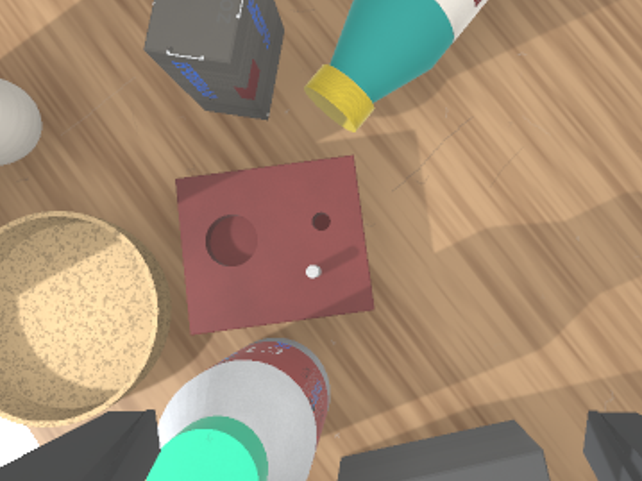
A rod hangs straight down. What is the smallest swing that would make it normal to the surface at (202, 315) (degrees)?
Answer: 0
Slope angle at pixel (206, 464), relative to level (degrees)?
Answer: 0
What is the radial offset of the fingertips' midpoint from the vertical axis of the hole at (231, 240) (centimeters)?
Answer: 7
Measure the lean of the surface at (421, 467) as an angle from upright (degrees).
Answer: 1
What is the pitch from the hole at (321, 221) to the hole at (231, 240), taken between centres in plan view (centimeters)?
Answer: 4
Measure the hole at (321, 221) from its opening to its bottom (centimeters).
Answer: 1
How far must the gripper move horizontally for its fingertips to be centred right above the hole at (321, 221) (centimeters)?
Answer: 6
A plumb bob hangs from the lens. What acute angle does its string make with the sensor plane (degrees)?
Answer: 84
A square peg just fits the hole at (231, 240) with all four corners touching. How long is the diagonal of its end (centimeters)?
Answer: 2
